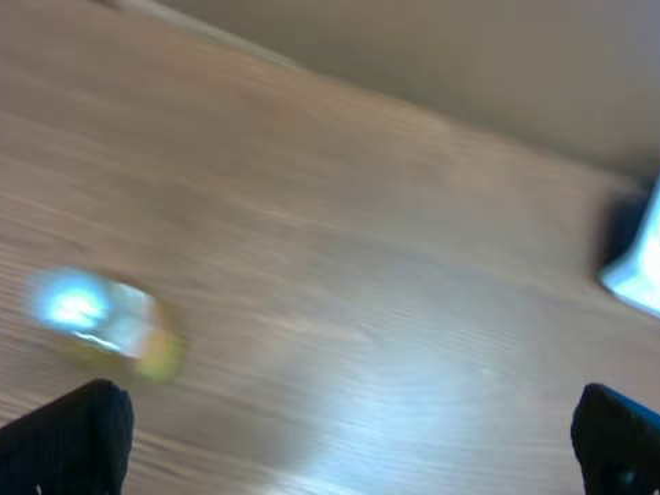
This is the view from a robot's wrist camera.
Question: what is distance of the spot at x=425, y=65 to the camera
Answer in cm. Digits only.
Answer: 45.0

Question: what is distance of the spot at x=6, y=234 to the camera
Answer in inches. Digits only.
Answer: 14.9

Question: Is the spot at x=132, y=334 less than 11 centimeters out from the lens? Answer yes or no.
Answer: no

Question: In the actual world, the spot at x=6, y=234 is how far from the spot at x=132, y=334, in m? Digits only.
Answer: 0.213

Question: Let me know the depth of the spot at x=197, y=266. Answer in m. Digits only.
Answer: 0.390

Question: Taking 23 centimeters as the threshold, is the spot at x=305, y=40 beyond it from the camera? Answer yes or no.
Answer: yes

